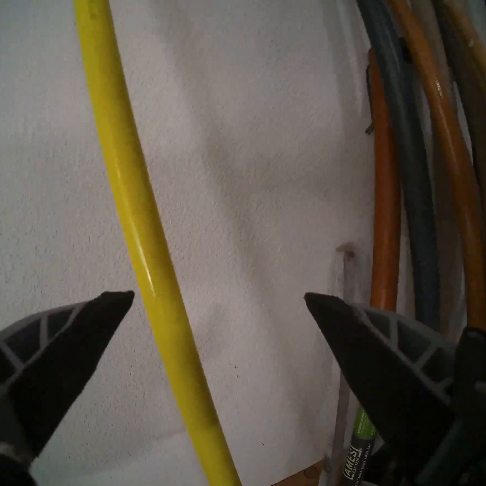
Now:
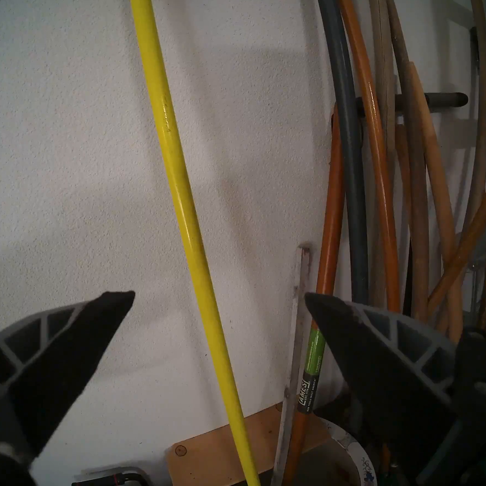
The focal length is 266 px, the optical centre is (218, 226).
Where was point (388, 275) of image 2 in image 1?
[469, 281]
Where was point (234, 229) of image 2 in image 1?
[232, 224]
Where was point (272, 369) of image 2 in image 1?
[299, 429]
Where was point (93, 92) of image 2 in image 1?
[18, 26]
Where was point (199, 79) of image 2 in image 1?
[168, 3]
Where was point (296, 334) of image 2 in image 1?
[336, 383]
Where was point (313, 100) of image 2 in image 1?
[332, 42]
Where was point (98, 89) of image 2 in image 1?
[25, 21]
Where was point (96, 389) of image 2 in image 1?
[46, 459]
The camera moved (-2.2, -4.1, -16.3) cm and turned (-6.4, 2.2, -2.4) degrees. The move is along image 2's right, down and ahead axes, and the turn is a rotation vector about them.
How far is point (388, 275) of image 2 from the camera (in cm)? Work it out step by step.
In image 1: (469, 281)
Lens distortion: too large to triangulate
Estimated depth ≈ 43.2 cm
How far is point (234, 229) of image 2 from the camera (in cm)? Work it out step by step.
In image 1: (232, 224)
Lens distortion: small
Without the rotation = (232, 224) rotated by (6.4, -2.2, 2.4) degrees = (223, 195)
Shift in y = 195 - 229 = -34 px
Pixels from centre = 195 - 226 = -31 px
Depth = (focal length * move down - pixels from centre * move ahead) / shift = (266 * (-4.1) - (-31) * (-16.3)) / (-34) = (-1090.6 - 505.3) / (-34) = -1595.9 / (-34) = 46.9 cm
